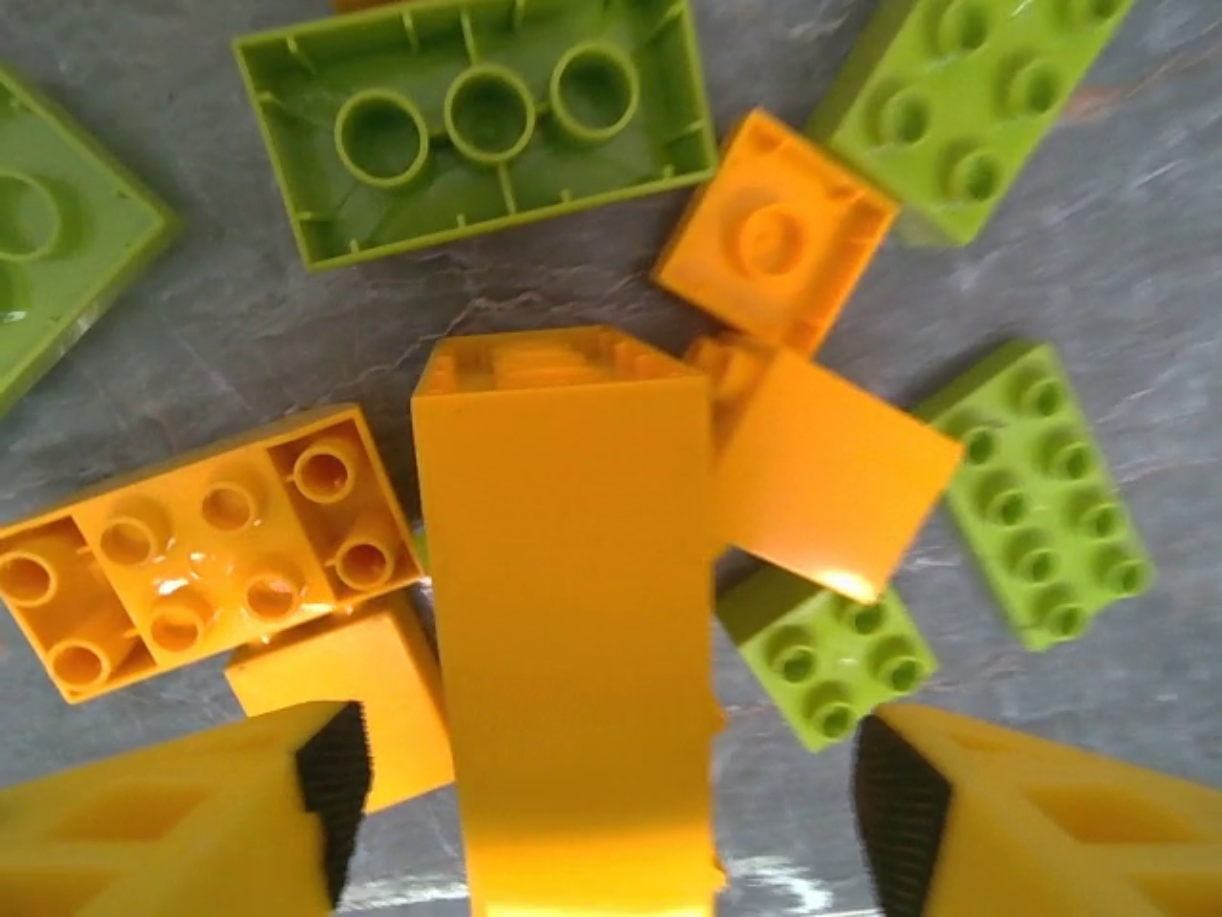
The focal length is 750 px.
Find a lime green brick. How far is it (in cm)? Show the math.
Pixel: (1037, 507)
Opposite edges: (960, 527), (1105, 462)
Size in pixels = sqrt((1105 - 960)**2 + (527 - 462)**2) = 159 px
Real size ~ 3.3 cm
Depth = focal length * real size / size in pixels = 750 * 3.3 / 159 = 15.6 cm
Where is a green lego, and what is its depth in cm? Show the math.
Pixel: (426, 123)
Opposite edges: (270, 156), (697, 63)
Size in pixels = sqrt((697 - 270)**2 + (156 - 63)**2) = 437 px
Real size ~ 6.4 cm
Depth = focal length * real size / size in pixels = 750 * 6.4 / 437 = 11.0 cm
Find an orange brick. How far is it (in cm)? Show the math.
Pixel: (770, 249)
Opposite edges: (727, 323), (825, 154)
Size in pixels = sqrt((825 - 727)**2 + (323 - 154)**2) = 195 px
Real size ~ 3.2 cm
Depth = focal length * real size / size in pixels = 750 * 3.2 / 195 = 12.3 cm
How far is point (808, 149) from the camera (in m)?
0.124
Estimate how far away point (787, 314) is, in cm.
13.5
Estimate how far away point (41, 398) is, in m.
0.129
